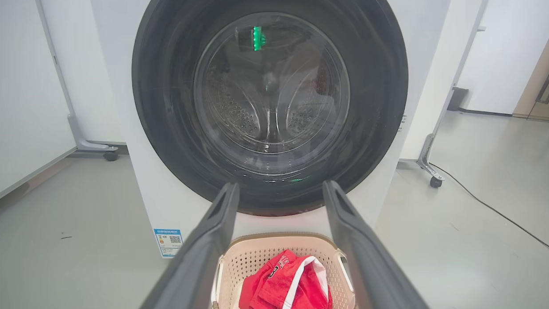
- the spot at [237, 174] z-depth: 421mm.
- deeper of the spot at [89, 109] and the spot at [311, 260]: The spot at [89, 109].
- lens-to-spot at [299, 287] distance: 427mm.
- the spot at [181, 175] to the spot at [353, 161] dist: 308mm.
- distance between the spot at [338, 278] and the spot at [311, 260]: 63mm.
- distance from camera to the spot at [338, 278]: 431mm.
